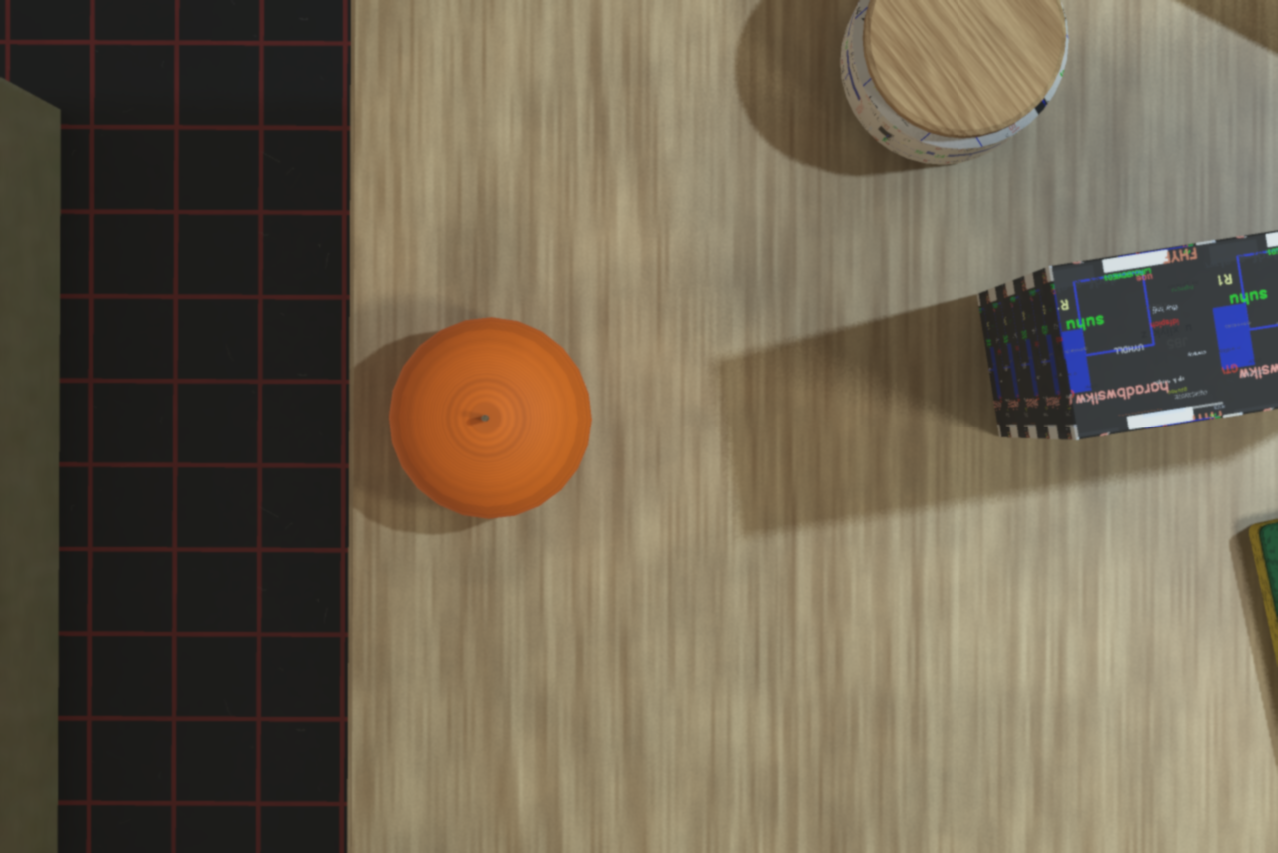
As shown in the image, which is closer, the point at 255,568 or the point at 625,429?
the point at 625,429

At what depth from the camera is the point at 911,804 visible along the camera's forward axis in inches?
49.33

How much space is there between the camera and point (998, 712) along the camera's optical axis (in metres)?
1.253

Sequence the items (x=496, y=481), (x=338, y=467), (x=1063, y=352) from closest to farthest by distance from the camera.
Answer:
(x=1063, y=352) → (x=496, y=481) → (x=338, y=467)

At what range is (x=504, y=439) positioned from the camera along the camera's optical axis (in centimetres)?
117.9

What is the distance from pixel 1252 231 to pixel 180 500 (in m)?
0.929

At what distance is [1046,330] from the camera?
1062 millimetres

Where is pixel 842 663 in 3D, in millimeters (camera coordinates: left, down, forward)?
(-85, 99, 1253)

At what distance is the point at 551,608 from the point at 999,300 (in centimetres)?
23.0

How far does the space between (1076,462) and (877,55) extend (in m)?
0.207

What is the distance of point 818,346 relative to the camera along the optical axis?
1.253m

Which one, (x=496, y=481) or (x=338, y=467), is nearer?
(x=496, y=481)

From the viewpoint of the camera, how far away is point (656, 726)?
125.3cm

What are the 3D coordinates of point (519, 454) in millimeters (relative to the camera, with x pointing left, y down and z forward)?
(47, 11, 1181)

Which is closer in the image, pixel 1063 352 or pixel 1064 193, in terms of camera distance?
pixel 1063 352

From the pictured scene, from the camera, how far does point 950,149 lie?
1.181m

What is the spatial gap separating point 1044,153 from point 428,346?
0.890 ft

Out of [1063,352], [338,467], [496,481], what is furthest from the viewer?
[338,467]

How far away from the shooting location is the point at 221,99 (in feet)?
6.506

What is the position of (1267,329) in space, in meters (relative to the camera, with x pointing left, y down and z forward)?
(-0.216, -0.033, 1.031)

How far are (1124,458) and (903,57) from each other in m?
0.209

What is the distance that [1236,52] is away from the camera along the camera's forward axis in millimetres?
1253

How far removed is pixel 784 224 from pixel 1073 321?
0.799 ft
